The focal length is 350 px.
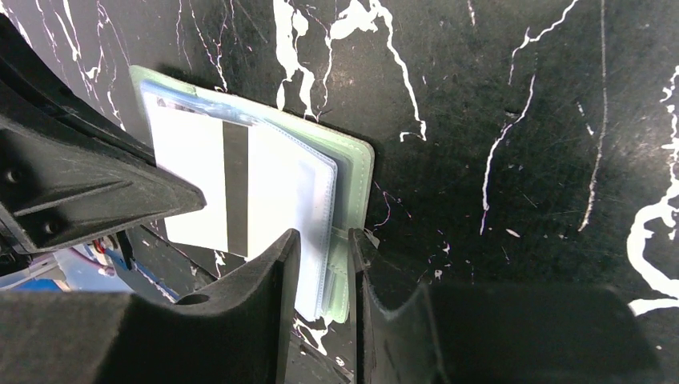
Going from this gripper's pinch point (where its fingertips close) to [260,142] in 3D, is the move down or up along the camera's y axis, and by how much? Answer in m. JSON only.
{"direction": "up", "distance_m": 0.042}

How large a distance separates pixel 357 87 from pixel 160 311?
0.347ft

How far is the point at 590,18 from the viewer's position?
8.3 centimetres

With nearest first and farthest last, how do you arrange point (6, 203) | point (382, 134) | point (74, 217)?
1. point (382, 134)
2. point (6, 203)
3. point (74, 217)

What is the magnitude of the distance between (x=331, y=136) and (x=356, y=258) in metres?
0.06

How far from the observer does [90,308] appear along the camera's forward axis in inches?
1.28

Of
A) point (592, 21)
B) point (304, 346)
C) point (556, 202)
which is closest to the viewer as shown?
point (592, 21)

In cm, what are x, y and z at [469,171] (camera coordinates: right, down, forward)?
(4.3, -0.8, 11.6)

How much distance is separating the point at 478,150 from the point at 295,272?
78mm

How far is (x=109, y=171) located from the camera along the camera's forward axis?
0.544 ft

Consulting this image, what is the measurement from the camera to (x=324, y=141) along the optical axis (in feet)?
0.47

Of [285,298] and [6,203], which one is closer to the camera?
[285,298]

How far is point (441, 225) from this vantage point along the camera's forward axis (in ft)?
0.43

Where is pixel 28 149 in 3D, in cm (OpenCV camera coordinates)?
(-13.8, -2.1, 15.2)

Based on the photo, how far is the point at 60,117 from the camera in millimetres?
160

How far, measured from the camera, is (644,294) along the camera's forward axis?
0.10m

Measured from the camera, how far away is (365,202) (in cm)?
14.6

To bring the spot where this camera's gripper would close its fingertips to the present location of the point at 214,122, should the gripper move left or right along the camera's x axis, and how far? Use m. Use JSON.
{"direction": "left", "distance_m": 0.052}

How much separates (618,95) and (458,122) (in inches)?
1.60

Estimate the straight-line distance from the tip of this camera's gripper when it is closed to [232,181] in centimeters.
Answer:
6.0

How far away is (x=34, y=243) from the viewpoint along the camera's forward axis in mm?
164

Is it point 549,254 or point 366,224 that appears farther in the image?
point 366,224

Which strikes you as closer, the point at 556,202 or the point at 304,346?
the point at 556,202

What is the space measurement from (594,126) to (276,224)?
0.439 feet

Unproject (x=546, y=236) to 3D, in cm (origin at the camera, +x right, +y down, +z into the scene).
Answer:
(6.6, 1.3, 11.0)

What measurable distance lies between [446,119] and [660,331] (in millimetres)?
90

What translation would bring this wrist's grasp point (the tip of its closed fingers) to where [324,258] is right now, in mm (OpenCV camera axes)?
(1, 12, 13)
